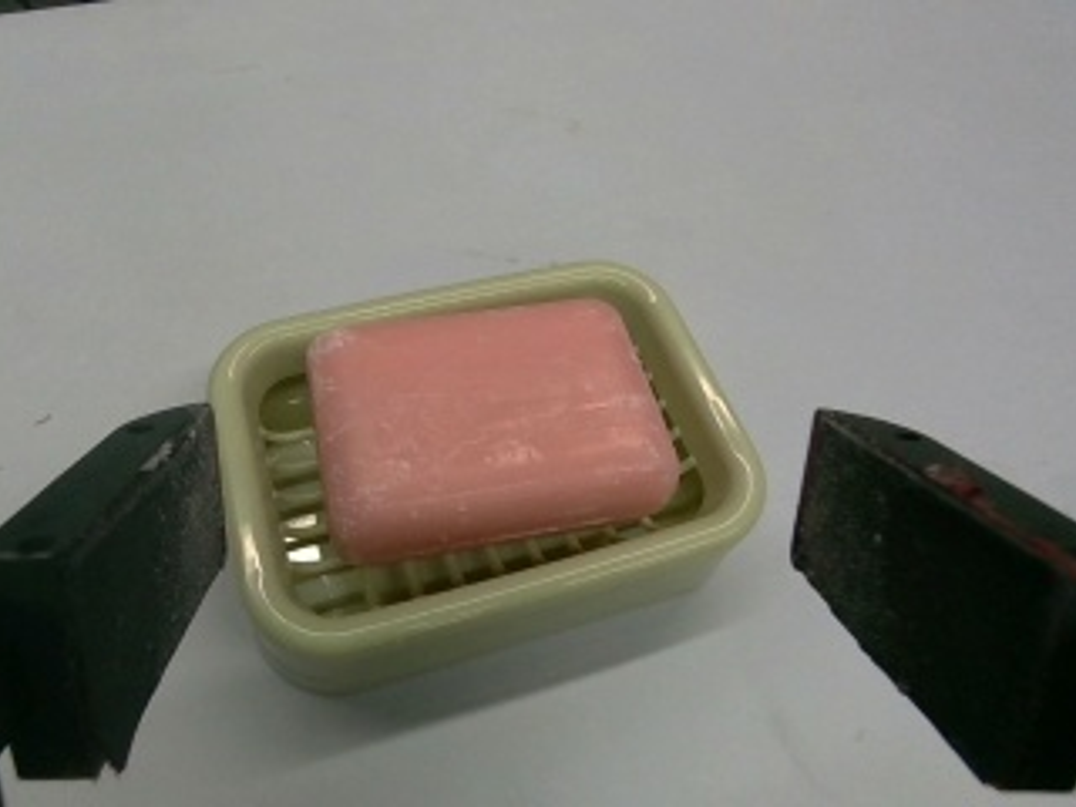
<question>Before I pick it up, is the pink soap bar wider than 5 in?</question>
<answer>No</answer>
<question>How long is the pink soap bar in reality?</question>
<answer>2.9 in</answer>
<question>How far into the scene is the pink soap bar, counting from the camera?</question>
<answer>6.1 in</answer>
